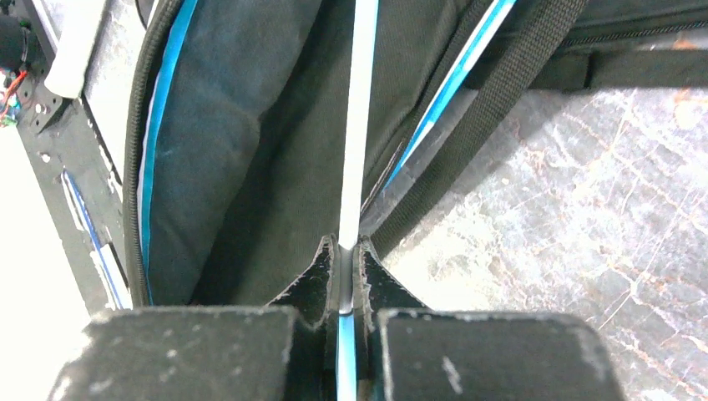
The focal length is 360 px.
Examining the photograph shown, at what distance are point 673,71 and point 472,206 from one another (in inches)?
4.68

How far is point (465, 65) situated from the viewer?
7.70 inches

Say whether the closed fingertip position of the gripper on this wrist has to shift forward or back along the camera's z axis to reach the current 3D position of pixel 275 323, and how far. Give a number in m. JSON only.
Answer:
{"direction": "back", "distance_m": 0.116}

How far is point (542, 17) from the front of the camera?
0.574 feet

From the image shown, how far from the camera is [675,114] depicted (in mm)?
181

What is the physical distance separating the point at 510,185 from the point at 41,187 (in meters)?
0.494

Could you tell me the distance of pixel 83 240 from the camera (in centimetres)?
38.3

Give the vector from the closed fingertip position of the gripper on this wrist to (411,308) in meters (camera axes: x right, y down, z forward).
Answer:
(0.014, 0.006, -0.074)

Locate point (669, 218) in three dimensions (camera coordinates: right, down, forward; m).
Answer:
(0.163, 0.009, 0.184)

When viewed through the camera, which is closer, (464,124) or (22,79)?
(464,124)

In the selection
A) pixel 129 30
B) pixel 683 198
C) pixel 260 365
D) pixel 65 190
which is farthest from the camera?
pixel 65 190

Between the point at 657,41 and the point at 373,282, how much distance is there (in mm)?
202

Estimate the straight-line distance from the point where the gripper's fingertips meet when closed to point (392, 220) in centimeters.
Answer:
7.8

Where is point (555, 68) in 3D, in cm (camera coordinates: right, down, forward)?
(11.3, -7.5, 20.0)

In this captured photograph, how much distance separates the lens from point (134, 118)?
0.160 meters

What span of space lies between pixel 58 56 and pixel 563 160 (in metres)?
0.456

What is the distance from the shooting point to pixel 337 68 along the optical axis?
23.9cm

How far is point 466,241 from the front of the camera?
0.226 metres

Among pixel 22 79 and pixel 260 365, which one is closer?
pixel 260 365

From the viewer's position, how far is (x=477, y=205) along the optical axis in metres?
0.222

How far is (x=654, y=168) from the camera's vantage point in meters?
0.186

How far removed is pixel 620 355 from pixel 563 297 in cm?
4.0

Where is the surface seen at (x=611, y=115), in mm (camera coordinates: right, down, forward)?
(140, -46, 193)

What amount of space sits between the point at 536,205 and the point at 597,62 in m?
0.082

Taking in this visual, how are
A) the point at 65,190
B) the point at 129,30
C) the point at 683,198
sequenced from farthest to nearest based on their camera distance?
1. the point at 65,190
2. the point at 129,30
3. the point at 683,198

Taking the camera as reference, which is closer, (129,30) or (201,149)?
(201,149)

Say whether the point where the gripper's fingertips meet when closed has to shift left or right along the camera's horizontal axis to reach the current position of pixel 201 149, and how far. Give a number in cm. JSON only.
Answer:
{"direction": "left", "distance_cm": 8.7}
